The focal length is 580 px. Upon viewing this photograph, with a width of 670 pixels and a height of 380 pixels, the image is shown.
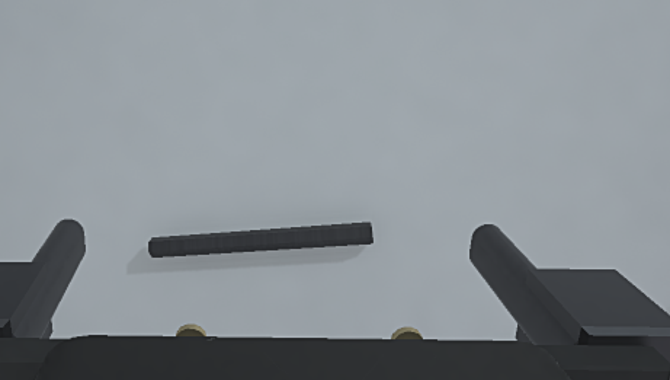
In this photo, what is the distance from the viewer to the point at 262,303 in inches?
8.39

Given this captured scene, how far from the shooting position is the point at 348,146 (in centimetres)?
22.1

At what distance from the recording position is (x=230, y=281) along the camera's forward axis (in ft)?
0.707

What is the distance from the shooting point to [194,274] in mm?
217

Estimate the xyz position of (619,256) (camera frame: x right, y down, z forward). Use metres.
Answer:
(0.089, 0.020, 0.207)

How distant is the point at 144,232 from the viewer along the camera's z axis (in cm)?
22.2

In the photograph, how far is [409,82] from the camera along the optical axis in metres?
0.224

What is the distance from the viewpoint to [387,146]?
0.722ft

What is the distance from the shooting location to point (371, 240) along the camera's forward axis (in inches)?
8.23

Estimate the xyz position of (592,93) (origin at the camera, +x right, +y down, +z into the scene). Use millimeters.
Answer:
(87, -34, 218)

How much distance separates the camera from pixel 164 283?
0.714 feet

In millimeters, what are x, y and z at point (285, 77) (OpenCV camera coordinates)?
(-20, -45, 229)
